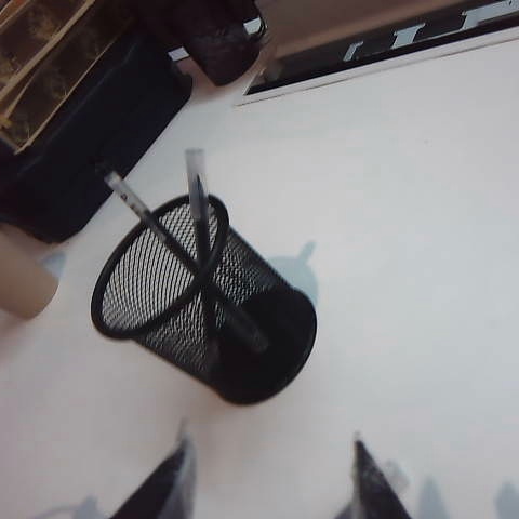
Prompt: Say how far the tool tip is from the pen container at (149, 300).
Response: Roughly 22.1cm.

